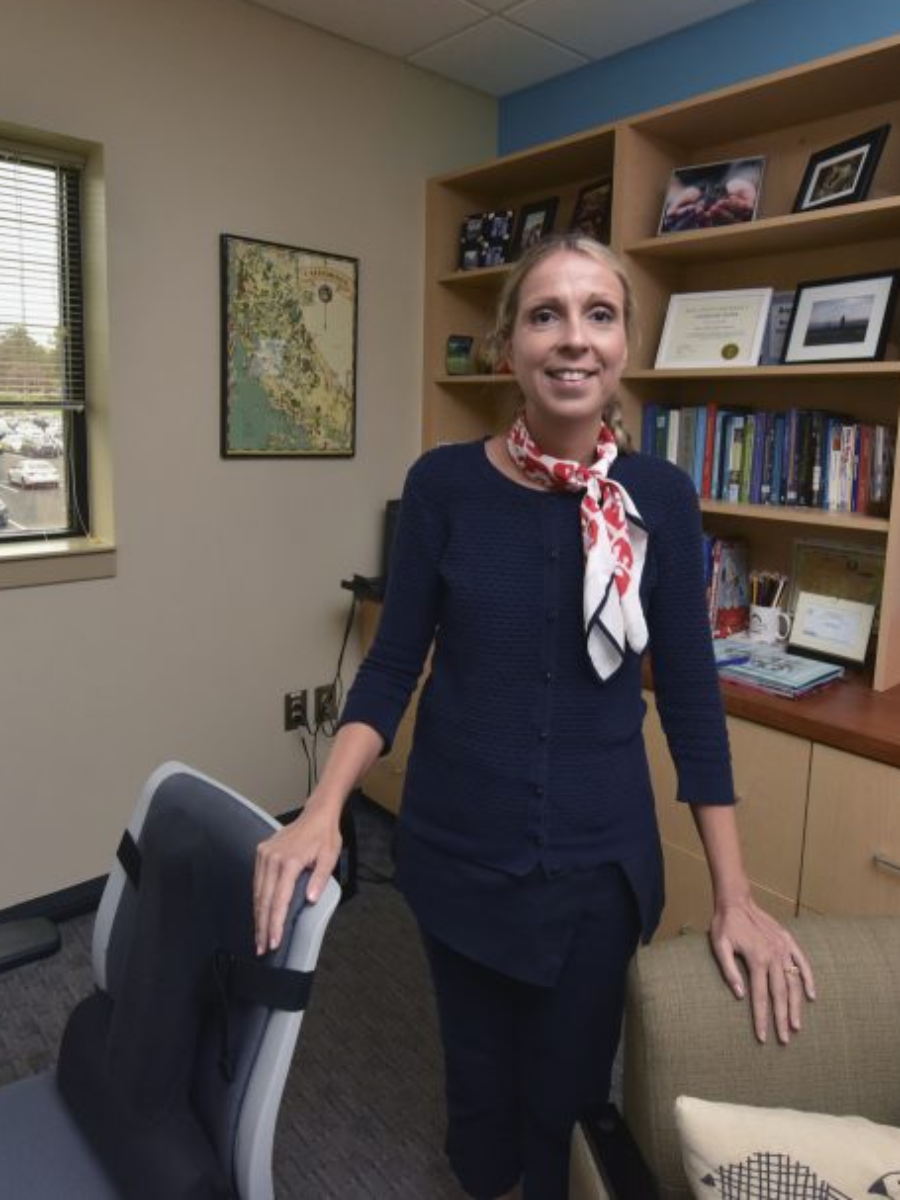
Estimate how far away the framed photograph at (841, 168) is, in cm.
204.0
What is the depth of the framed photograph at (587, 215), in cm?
259.8
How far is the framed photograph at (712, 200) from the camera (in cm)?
221.5
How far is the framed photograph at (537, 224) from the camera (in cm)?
280.5
